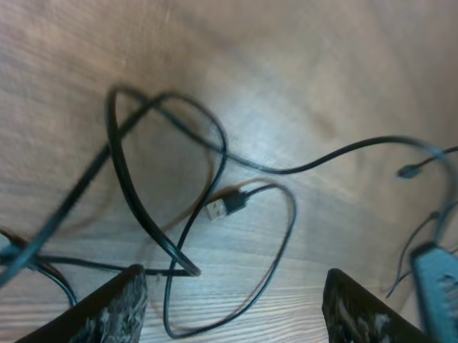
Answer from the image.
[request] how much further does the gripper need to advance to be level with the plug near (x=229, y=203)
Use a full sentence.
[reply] The plug near (x=229, y=203) lies ahead of the gripper tips, along the gripper axis, by 13.2cm.
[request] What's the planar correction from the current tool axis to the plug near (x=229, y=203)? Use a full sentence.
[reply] Aligning the claw with the plug near (x=229, y=203) in gripper coordinates takes 0.7cm left and 5.4cm down.
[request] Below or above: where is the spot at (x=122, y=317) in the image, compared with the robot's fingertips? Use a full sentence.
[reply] The spot at (x=122, y=317) appears below the robot's fingertips in the image.
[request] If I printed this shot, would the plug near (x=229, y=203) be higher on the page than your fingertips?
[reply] Yes.
